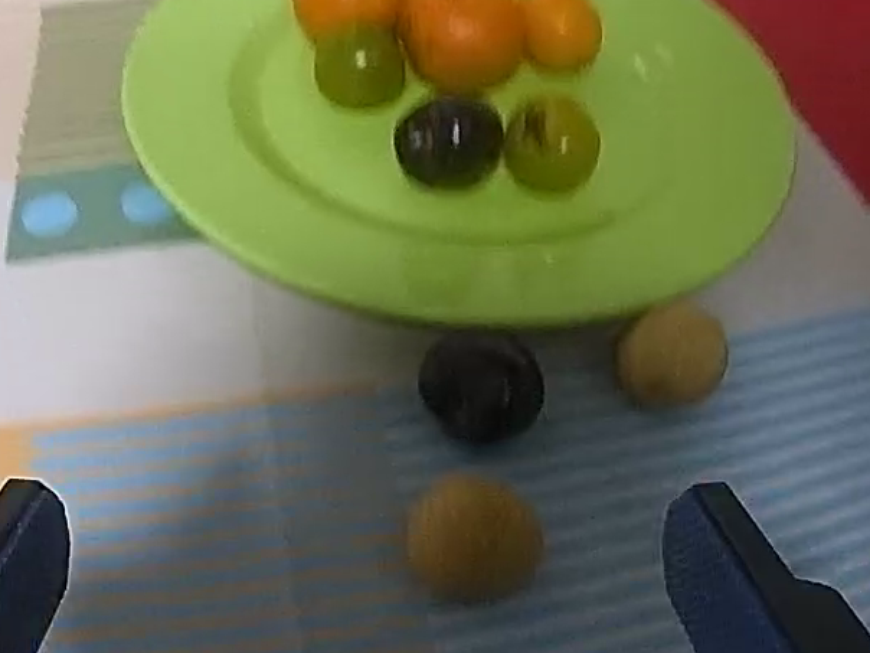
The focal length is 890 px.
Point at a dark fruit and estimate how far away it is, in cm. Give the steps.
Position in the image: (484, 381)
Endpoints: (418, 389), (543, 389)
Size in pixels = 543 − 418 = 125 px
Real size ≈ 2.9 cm
Distance = focal length × real size ÷ size in pixels = 890 × 2.9 ÷ 125 = 20.6 cm
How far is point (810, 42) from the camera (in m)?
0.34
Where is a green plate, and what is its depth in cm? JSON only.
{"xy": [284, 179], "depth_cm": 25.4}
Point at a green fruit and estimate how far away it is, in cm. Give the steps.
Position in the image: (556, 140)
Endpoints: (552, 94), (552, 193)
Size in pixels = 193 − 94 = 99 px
Real size ≈ 2.9 cm
Distance = focal length × real size ÷ size in pixels = 890 × 2.9 ÷ 99 = 26.1 cm
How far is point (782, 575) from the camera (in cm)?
8.7
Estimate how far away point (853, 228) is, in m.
0.26
